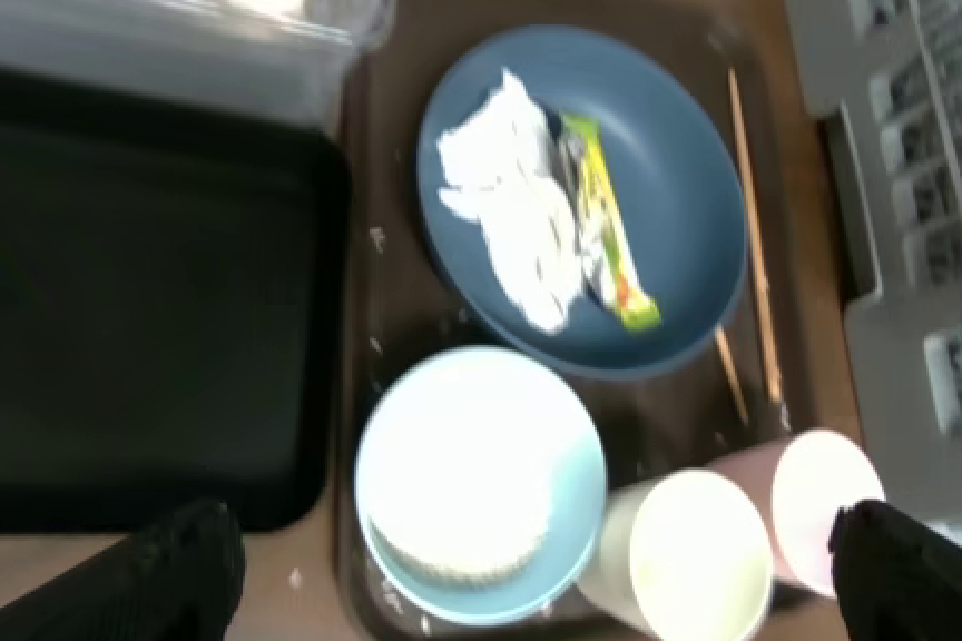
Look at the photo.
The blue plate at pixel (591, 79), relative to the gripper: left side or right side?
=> right
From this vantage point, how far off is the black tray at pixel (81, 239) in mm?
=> approx. 326 mm
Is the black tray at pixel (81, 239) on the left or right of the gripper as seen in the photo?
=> left
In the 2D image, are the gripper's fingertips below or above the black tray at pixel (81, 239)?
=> below
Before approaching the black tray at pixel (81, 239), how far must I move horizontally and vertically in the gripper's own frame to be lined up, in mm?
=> left by 207 mm and down by 53 mm
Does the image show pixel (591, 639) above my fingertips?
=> no
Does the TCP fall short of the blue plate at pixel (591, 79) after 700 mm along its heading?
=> no
